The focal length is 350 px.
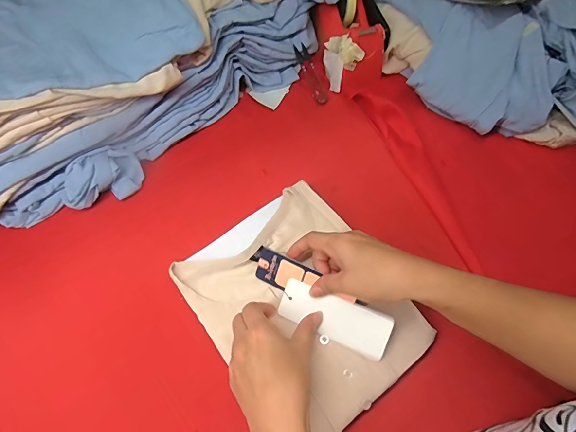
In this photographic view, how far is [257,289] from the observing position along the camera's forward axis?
1.368 ft

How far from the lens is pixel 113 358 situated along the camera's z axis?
17.45 inches

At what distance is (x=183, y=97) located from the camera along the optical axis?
511mm

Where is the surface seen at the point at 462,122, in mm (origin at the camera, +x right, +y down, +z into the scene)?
(258, -138, 522)

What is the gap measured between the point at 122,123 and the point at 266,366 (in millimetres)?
381

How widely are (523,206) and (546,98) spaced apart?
0.156 m

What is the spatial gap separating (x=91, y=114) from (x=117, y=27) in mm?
117

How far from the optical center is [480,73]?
1.650 feet

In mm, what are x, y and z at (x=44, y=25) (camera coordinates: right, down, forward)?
(-323, -252, 467)

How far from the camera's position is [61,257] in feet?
1.528

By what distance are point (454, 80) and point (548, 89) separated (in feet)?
0.392

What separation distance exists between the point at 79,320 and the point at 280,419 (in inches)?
12.15

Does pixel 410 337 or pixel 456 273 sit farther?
pixel 410 337

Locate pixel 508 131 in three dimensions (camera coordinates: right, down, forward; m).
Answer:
(0.327, -0.125, 0.524)

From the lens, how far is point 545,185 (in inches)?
18.31

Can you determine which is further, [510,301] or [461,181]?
[461,181]

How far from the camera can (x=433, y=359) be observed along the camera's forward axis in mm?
395

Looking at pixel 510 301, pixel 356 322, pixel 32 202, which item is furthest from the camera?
pixel 32 202

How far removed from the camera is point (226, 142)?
568 millimetres

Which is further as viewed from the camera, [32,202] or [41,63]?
[32,202]

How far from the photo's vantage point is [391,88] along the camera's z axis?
541 mm

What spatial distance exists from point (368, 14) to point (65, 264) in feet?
1.898

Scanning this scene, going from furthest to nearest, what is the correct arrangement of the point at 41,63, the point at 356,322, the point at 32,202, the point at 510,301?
the point at 32,202, the point at 41,63, the point at 356,322, the point at 510,301
